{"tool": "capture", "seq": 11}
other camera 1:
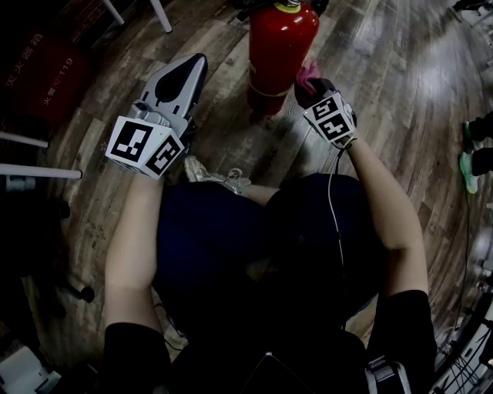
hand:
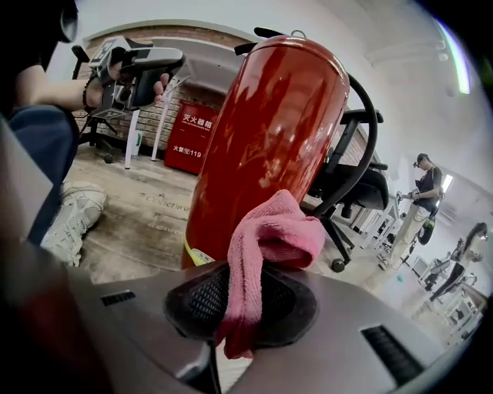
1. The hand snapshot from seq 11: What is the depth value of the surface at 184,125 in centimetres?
72.4cm
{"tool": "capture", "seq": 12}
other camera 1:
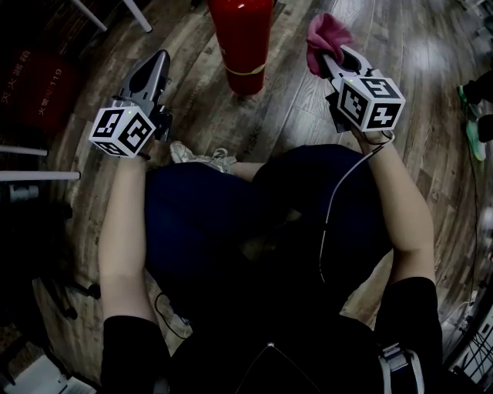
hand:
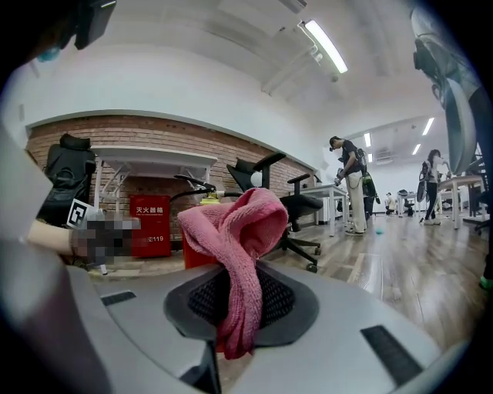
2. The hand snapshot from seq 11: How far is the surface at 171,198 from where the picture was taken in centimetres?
47.7cm
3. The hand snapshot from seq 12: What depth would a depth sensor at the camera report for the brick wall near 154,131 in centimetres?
98.3cm
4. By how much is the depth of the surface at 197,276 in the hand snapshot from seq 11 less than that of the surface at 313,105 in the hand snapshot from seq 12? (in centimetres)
220.1cm
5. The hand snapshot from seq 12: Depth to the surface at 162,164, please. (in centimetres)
68.6cm
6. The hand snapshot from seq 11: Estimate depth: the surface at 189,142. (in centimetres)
78.0cm
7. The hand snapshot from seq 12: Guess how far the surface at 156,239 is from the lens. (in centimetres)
80.5cm
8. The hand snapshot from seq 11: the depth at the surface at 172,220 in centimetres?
36.4cm
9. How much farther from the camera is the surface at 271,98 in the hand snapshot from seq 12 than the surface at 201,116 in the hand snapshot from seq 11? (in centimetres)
128.4cm
